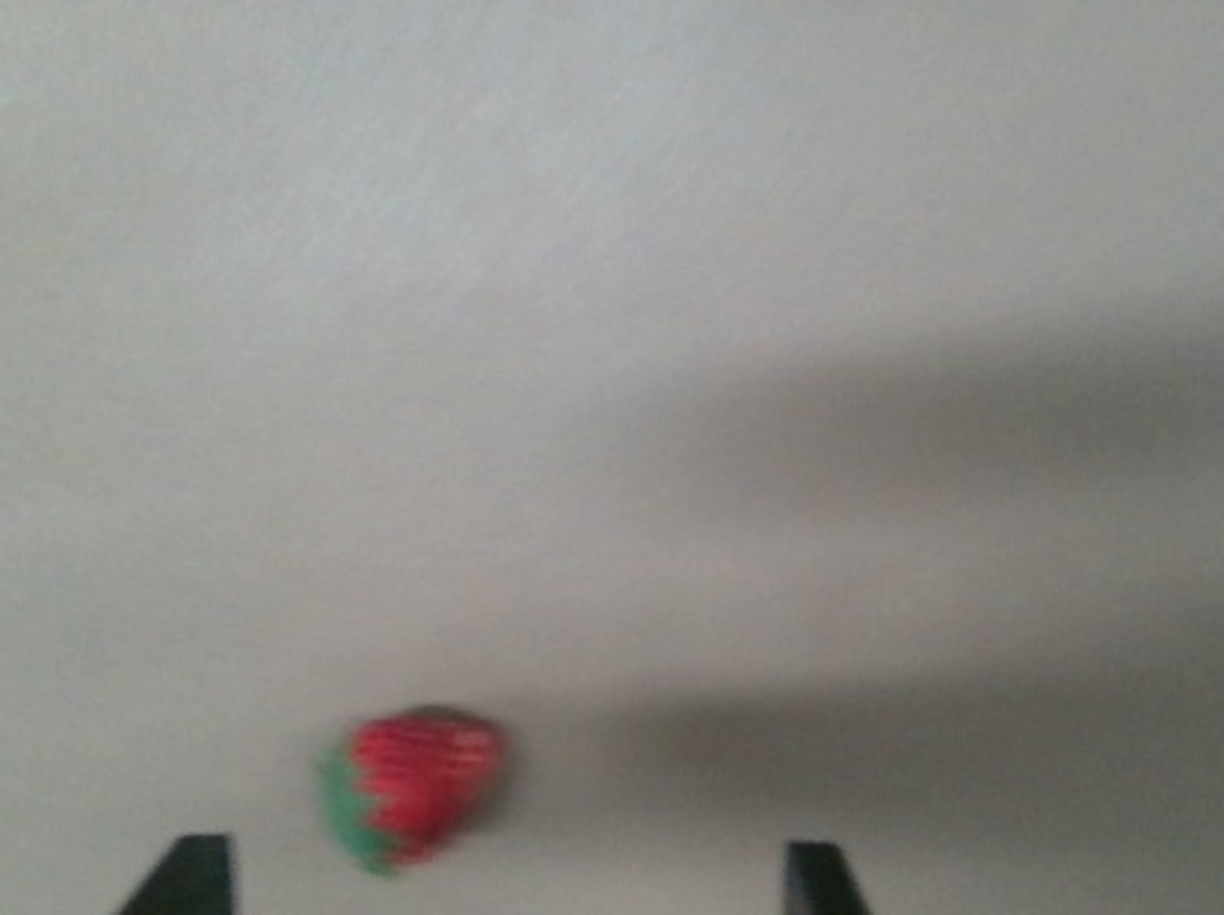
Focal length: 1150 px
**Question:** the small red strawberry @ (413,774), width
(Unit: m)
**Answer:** 0.037 m

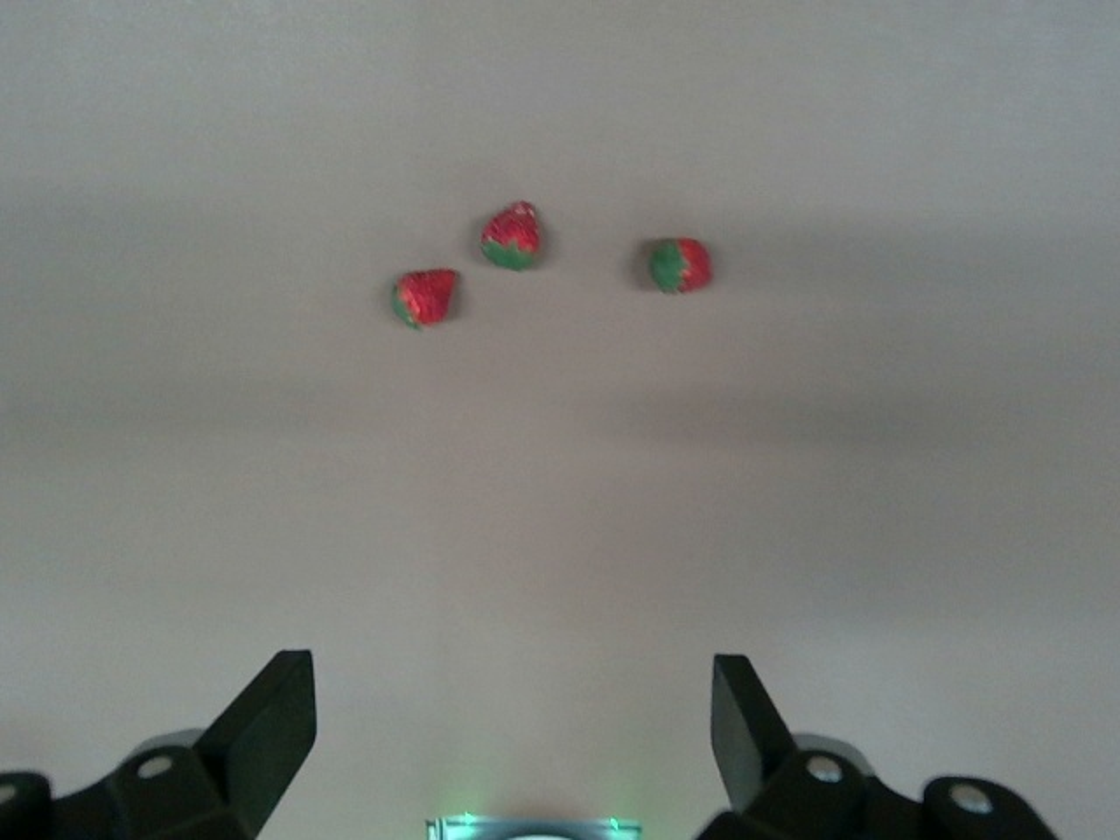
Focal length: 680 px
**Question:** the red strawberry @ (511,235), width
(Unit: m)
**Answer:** 0.031 m

